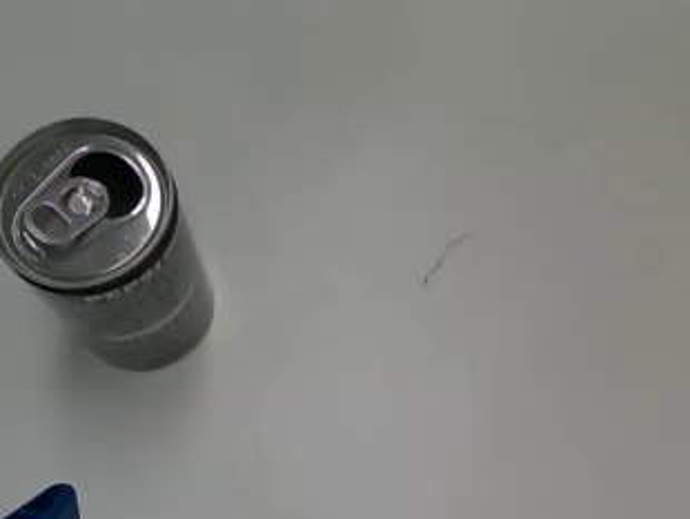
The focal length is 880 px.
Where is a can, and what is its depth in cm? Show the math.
Position in the image: (99, 226)
Edges: (47, 302), (172, 181)
Size in pixels = √((172 − 47)² + (302 − 181)²) = 174 px
Actual size ≈ 4.8 cm
Depth = focal length × actual size / size in pixels = 880 × 4.8 / 174 = 24.3 cm
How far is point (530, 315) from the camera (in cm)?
34.7
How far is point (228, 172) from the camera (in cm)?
35.3
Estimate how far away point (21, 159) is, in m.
0.243
